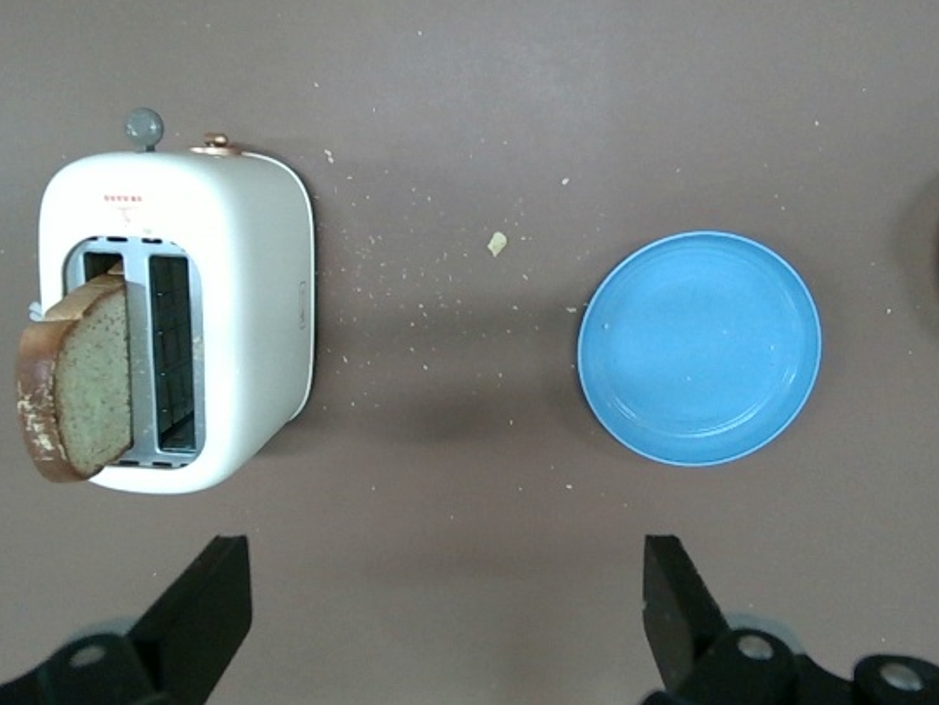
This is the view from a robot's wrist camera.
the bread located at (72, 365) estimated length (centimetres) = 10.6
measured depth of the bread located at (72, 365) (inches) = 14.5
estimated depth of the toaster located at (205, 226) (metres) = 0.408
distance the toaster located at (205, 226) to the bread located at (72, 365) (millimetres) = 107
